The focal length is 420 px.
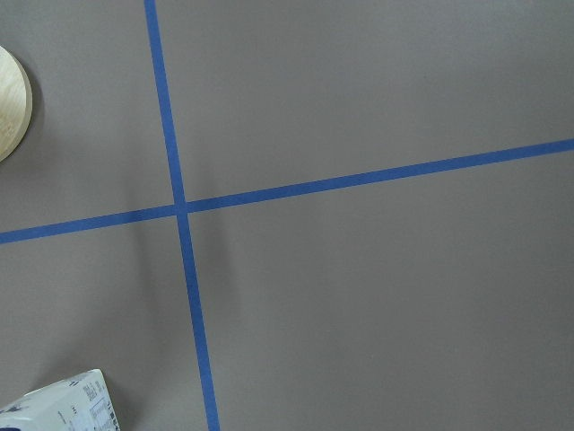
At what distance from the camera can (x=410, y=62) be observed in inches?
14.87

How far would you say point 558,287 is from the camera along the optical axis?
14.44 inches

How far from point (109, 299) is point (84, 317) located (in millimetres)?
27

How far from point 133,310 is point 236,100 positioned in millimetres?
209

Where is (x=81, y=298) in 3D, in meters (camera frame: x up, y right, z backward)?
(-0.072, -0.184, -0.371)

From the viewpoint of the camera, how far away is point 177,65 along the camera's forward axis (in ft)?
1.25

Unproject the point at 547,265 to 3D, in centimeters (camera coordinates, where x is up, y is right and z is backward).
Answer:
(-4.2, 23.0, -36.8)

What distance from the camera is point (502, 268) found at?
0.37m

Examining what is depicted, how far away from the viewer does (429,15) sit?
0.38m

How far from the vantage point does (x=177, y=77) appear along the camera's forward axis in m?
0.38

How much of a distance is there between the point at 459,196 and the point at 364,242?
9.4cm

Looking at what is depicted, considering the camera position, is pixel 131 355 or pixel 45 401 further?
pixel 131 355

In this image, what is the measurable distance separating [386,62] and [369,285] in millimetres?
202

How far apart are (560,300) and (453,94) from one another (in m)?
0.20

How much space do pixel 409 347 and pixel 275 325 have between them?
0.390 feet

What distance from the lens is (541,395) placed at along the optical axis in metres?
0.36

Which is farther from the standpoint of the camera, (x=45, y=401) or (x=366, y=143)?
(x=366, y=143)

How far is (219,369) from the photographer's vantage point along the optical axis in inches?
14.45

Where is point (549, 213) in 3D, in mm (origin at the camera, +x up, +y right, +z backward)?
(4, 233, -370)

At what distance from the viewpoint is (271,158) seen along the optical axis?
0.38 m
